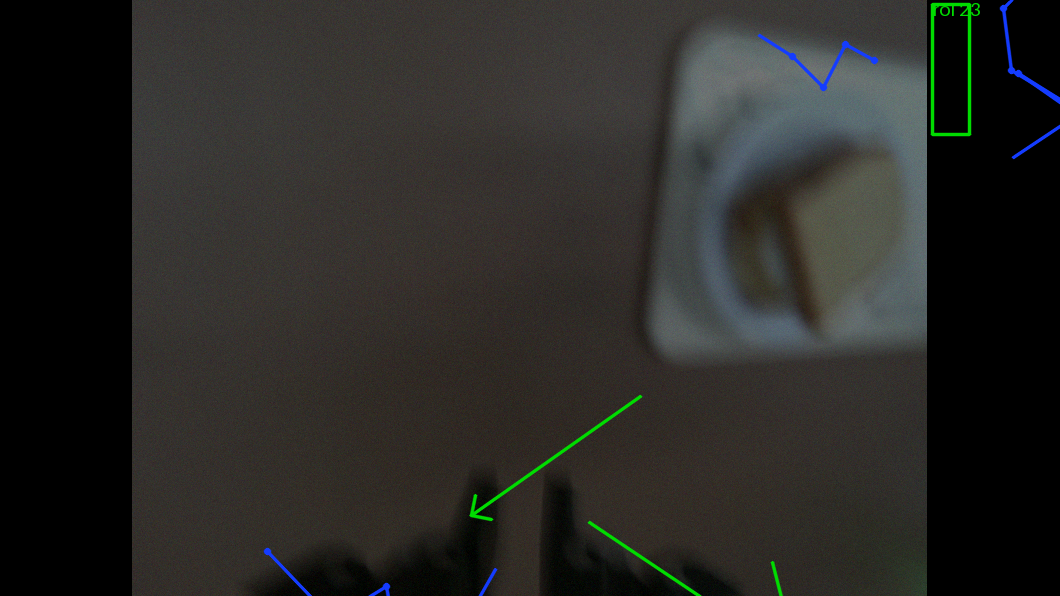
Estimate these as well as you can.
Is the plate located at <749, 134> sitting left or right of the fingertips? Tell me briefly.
I'd say right.
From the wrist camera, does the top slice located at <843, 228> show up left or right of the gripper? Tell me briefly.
From what I can see, right.
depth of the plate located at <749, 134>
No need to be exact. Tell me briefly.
Close to 48cm.
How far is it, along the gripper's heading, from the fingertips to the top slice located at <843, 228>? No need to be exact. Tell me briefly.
It's 32cm.
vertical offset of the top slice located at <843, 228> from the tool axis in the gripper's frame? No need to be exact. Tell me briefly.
Target offset 11cm up.
